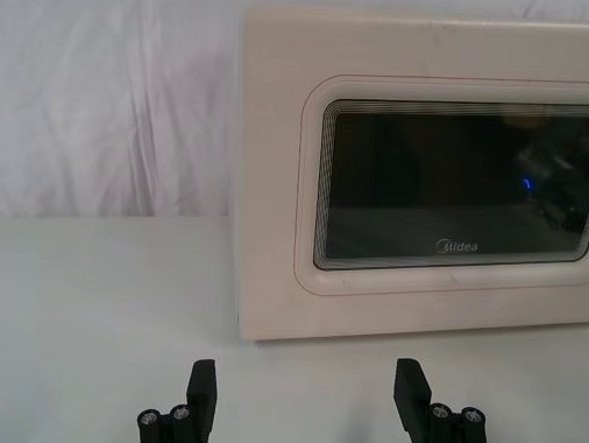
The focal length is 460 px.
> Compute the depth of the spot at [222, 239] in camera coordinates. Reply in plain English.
Roughly 56.8 cm from the viewpoint.
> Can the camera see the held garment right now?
No.
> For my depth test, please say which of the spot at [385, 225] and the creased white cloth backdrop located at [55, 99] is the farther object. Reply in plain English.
The creased white cloth backdrop located at [55, 99].
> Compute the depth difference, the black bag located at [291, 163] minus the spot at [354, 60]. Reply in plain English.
The camera can't see the black bag from here.
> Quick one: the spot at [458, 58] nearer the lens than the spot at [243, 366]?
Yes.
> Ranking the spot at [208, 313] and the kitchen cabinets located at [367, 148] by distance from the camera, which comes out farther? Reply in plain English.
No kitchen cabinets in view, so I can't say.
